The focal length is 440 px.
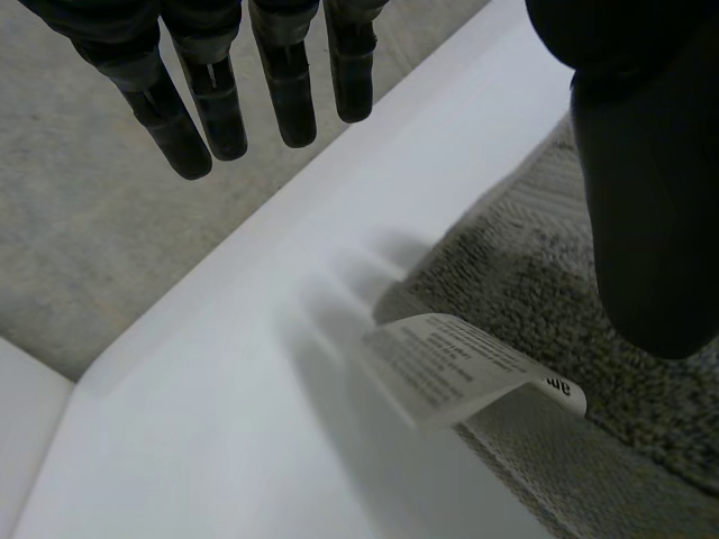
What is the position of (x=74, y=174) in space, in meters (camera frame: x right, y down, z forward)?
(-0.306, -0.106, 0.468)

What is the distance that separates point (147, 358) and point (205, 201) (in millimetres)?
209

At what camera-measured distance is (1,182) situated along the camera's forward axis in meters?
0.45

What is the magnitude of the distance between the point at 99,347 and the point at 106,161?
0.723 ft

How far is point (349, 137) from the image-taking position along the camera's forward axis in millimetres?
515

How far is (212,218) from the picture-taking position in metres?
0.53

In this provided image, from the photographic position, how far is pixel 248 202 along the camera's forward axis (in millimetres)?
542

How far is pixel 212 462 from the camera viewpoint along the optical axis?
209 millimetres

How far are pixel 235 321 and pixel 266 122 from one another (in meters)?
0.30

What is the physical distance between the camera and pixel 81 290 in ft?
1.65

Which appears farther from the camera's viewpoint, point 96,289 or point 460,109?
point 96,289

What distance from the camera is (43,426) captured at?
16.50 inches

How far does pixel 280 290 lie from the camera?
309 millimetres

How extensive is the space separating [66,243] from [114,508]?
349mm

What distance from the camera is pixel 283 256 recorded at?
1.170 feet

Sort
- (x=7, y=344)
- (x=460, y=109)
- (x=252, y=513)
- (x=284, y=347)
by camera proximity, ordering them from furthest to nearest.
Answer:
(x=7, y=344)
(x=460, y=109)
(x=284, y=347)
(x=252, y=513)

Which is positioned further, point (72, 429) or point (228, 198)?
point (228, 198)

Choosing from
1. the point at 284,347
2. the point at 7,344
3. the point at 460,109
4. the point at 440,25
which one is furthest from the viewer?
the point at 440,25

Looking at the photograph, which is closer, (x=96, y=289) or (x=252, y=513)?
(x=252, y=513)

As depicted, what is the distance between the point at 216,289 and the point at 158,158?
18.9 cm

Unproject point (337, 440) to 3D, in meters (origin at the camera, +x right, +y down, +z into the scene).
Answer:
(-0.009, 0.063, 0.165)

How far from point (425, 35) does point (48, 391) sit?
607mm

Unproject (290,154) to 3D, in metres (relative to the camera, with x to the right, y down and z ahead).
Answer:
(-0.087, -0.147, 0.544)
